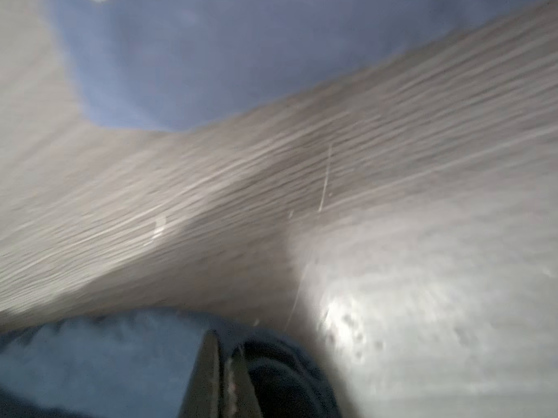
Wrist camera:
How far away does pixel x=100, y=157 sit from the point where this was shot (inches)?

5.7

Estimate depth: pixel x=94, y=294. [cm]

17.4

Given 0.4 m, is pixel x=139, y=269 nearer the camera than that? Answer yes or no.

yes

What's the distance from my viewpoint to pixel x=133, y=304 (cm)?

16.8

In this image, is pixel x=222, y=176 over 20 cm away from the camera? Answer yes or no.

no

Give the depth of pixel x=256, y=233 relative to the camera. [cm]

13.7

